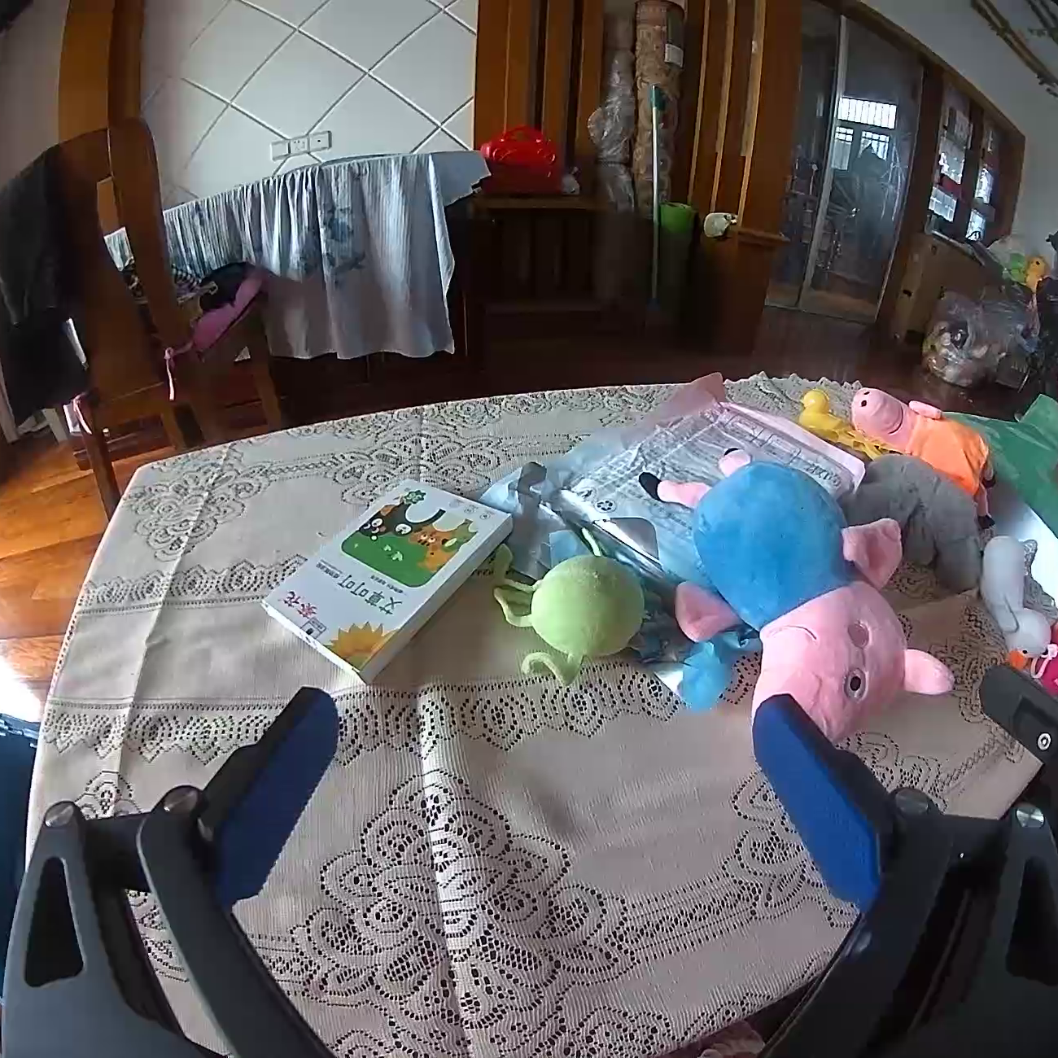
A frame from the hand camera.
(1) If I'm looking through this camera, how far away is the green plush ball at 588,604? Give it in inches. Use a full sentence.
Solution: The z-distance from the camera to the green plush ball at 588,604 is 11.3 inches.
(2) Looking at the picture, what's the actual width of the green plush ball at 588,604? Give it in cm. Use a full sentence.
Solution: The green plush ball at 588,604 has a width of 6.7 centimetres.
